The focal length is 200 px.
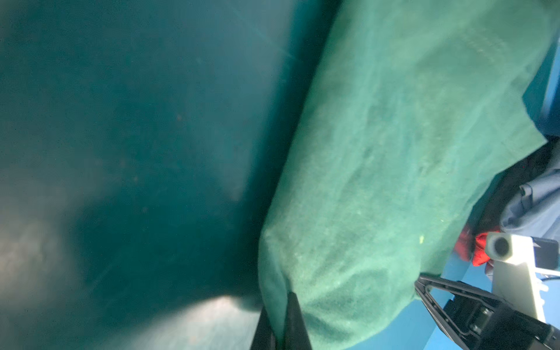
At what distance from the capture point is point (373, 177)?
0.306 ft

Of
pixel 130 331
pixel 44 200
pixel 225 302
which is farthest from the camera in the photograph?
pixel 225 302

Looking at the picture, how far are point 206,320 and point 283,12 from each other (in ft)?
0.403

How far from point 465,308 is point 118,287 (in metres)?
0.315

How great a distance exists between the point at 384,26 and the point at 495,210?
1.725 ft

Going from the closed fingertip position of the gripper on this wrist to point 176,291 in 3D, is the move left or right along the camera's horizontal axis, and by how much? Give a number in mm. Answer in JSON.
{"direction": "left", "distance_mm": 39}

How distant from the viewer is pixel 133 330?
74mm

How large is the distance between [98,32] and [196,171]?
4.0 cm

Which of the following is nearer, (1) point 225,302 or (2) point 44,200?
(2) point 44,200

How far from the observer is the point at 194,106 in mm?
62

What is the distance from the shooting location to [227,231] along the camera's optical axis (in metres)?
0.083

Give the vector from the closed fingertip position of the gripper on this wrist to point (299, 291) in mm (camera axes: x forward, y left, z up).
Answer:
(17, -14, -7)

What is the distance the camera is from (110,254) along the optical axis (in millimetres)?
62

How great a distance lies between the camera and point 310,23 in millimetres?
69

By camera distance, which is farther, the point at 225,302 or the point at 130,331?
the point at 225,302

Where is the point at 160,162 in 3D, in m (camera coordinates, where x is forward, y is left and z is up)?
(0.062, 0.036, 0.006)

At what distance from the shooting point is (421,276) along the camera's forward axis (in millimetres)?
224

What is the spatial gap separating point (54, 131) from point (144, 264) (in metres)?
0.045

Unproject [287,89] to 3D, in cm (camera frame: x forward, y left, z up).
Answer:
(7.5, -0.4, 3.3)

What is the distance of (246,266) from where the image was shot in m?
0.096

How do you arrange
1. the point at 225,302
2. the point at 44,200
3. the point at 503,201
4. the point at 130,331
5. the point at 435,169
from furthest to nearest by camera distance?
the point at 503,201
the point at 435,169
the point at 225,302
the point at 130,331
the point at 44,200

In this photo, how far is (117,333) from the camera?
7.1 centimetres

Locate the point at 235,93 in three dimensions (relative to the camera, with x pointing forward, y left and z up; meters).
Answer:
(0.067, 0.014, 0.028)

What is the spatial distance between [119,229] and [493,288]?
365 mm

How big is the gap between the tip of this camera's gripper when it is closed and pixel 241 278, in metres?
0.017

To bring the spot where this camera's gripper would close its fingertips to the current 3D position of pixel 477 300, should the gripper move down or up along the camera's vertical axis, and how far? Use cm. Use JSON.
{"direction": "down", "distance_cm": 6.6}

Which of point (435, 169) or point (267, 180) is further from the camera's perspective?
point (435, 169)
